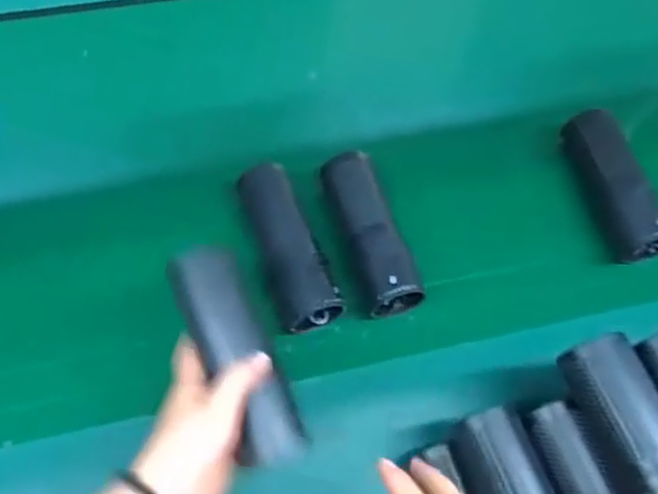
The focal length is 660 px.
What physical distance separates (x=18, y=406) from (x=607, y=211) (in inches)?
24.06

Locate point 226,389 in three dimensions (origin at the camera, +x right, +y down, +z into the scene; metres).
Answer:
(-0.069, 0.095, 0.435)

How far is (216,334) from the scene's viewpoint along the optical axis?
47.6cm

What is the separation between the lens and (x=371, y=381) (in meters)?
0.642

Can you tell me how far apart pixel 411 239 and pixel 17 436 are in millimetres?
421

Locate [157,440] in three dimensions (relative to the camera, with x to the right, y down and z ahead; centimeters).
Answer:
(-11.0, 12.4, 41.6)

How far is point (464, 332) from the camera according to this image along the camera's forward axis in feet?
2.161

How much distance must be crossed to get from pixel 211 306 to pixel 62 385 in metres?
0.208

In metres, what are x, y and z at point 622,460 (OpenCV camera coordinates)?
(0.208, 0.152, 0.483)

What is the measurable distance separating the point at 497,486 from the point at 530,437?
0.166ft

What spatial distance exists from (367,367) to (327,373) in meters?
0.041

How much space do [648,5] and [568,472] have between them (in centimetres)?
82.3

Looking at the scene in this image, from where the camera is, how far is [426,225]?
0.696 m

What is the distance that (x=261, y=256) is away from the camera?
62.9 cm

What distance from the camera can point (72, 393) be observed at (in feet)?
1.937

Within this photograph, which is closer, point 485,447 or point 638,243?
point 485,447

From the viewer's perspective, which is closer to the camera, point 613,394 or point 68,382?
point 613,394

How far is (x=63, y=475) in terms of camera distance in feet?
1.836

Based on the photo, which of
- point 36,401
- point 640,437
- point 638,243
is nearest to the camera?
point 640,437

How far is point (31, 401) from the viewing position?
0.580m

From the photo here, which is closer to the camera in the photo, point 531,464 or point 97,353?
point 531,464

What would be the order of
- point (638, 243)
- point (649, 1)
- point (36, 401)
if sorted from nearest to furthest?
point (36, 401)
point (638, 243)
point (649, 1)

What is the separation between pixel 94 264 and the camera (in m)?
0.633
